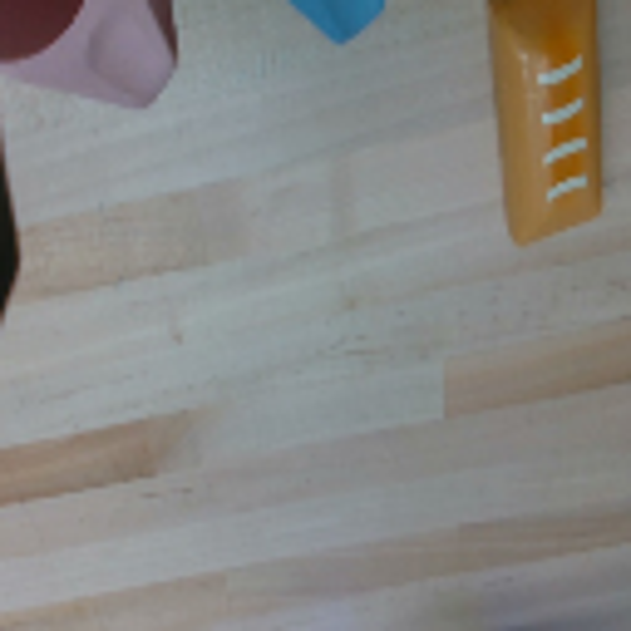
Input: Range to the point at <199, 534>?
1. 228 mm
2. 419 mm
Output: 2
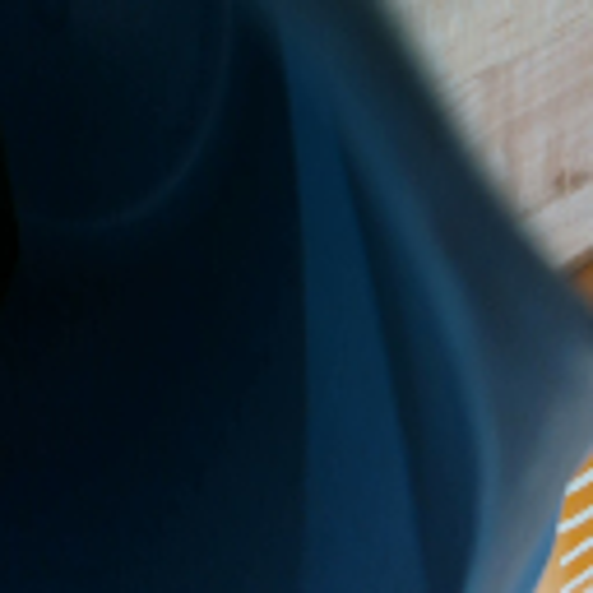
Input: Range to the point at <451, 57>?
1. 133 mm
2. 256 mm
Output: 1
